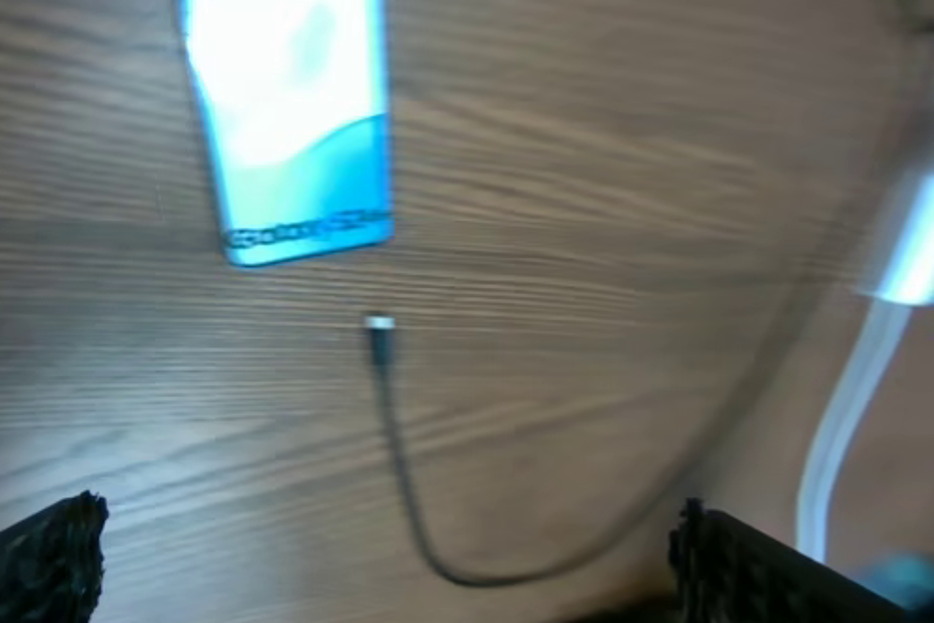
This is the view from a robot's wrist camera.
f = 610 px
Operator: Where is the phone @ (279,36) vertically relative to where my hand is pointing, in the wrist camera image? Round it. Reply in plain English.
Robot: In the wrist view, the vertical jog that puts the tool tip in line with the phone is 0.07 metres up.
Operator: Tell me the along-axis distance from the gripper's tips to the phone. Round it. Reply in plain English.
Robot: Moving straight along its axis, the tool tip reaches the level of the phone after 0.19 metres.
Operator: How far do I need to slide sideways to line up with the phone? Round it. Reply in plain English.
Robot: In the left-right direction, the phone is displaced from the claw by 0.04 metres to the left.
